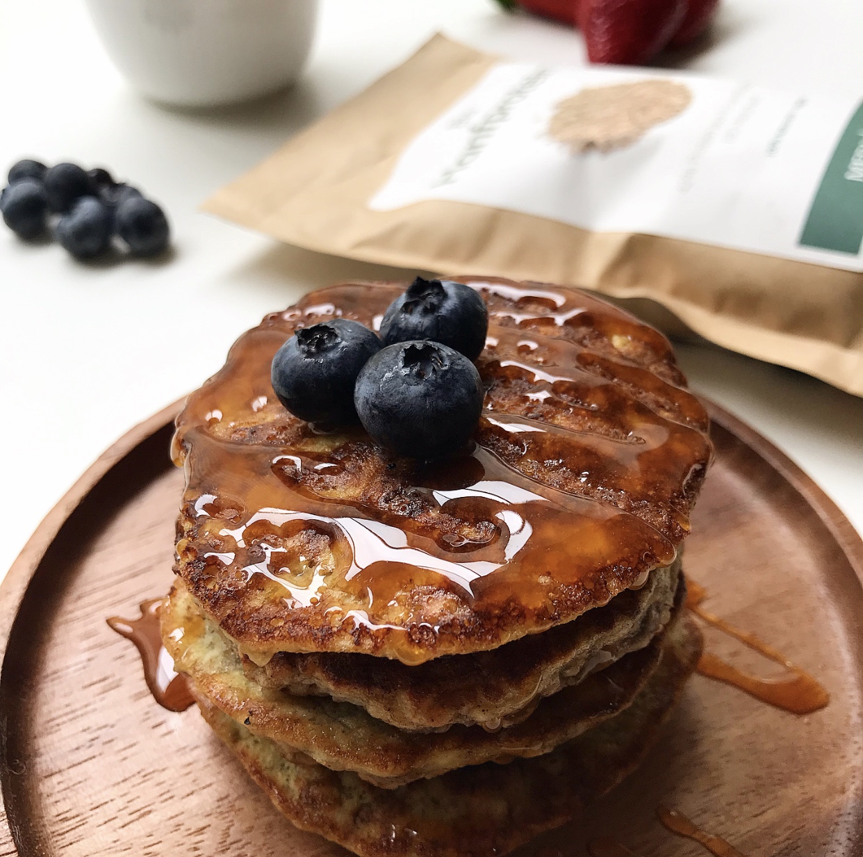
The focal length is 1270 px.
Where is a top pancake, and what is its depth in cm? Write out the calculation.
Location: (458, 515)
Edge pixels: (178, 550), (704, 429)
Apparent size = √((704 - 178)² + (550 - 429)²) = 540 px
Actual size ≈ 7.5 cm
Depth = focal length × actual size / apparent size = 1270 × 7.5 / 540 = 17.6 cm
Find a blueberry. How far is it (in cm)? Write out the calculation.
Location: (420, 399)
Edge pixels: (354, 388), (481, 409)
Apparent size = √((481 - 354)² + (409 - 388)²) = 129 px
Actual size ≈ 1.8 cm
Depth = focal length × actual size / apparent size = 1270 × 1.8 / 129 = 17.7 cm
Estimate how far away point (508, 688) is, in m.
0.17
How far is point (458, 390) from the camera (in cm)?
17.2
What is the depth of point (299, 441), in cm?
18.8
